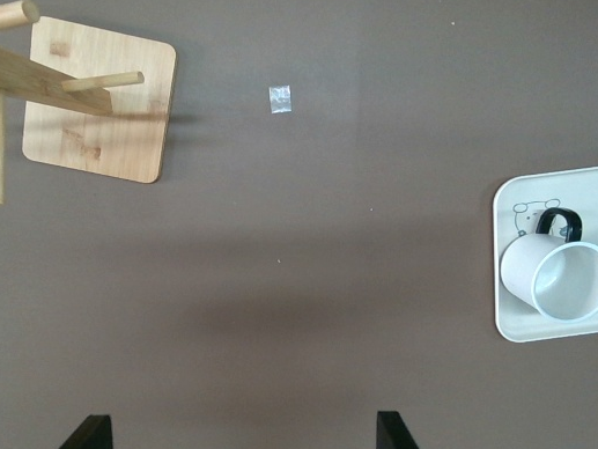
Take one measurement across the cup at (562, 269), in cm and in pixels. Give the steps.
Real span ≈ 9.2 cm
Edges: (527, 303), (590, 243)
Apparent span = √((590 − 527)² + (303 − 243)²) = 87 px
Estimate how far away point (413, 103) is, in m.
0.53
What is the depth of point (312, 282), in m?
0.57
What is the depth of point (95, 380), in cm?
59.4
